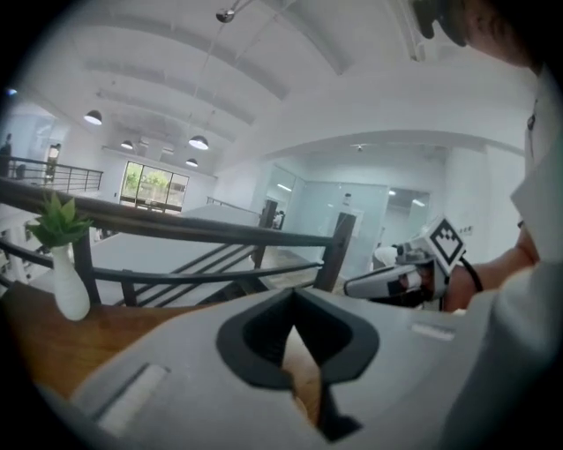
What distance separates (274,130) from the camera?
2.459m

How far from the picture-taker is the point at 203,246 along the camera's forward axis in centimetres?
184.9

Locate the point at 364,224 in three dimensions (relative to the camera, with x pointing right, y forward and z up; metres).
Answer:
(1.997, 2.895, 0.003)

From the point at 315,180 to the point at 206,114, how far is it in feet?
14.052

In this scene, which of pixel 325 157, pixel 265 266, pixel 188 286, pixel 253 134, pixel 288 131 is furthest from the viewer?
pixel 325 157

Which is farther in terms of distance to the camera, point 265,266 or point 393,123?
point 265,266

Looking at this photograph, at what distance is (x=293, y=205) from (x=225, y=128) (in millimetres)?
3850

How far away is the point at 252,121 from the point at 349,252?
16.016 feet

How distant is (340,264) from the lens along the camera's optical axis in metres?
1.391

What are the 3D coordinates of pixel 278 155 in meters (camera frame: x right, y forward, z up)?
(-0.072, 2.476, 1.389)

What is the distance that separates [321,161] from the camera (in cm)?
389.1

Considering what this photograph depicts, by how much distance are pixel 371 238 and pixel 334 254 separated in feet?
6.915

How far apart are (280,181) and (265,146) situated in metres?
1.429

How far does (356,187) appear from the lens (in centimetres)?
310.5

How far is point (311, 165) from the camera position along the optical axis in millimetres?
4167

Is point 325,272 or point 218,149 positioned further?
point 218,149

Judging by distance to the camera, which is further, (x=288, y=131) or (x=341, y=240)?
(x=288, y=131)

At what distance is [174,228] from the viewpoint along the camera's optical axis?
0.384 meters

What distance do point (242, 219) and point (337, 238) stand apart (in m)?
1.565

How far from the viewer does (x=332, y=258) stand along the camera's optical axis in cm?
128.1

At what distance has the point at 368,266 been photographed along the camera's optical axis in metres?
2.700

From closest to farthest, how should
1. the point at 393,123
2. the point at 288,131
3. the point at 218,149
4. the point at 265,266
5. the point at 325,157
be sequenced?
the point at 393,123, the point at 288,131, the point at 265,266, the point at 325,157, the point at 218,149

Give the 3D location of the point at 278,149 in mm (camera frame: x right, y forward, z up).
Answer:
(-67, 2233, 1383)
